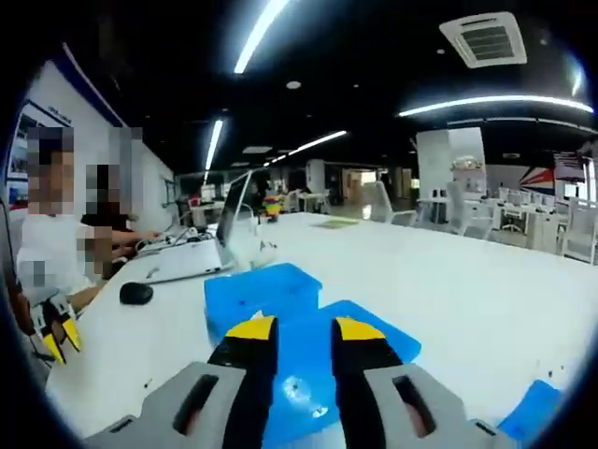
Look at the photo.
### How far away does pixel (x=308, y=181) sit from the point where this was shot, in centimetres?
About 460.9 centimetres from the camera.

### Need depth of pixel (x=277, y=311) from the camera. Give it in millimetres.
Estimated at 250 millimetres.

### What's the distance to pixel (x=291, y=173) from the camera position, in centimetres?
That's 485.5 centimetres.

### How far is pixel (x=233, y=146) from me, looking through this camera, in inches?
187.3 inches, roughly.

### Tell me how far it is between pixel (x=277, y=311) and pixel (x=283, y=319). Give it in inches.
Straight line: 0.8 inches.

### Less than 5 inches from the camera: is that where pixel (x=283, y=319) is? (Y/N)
N

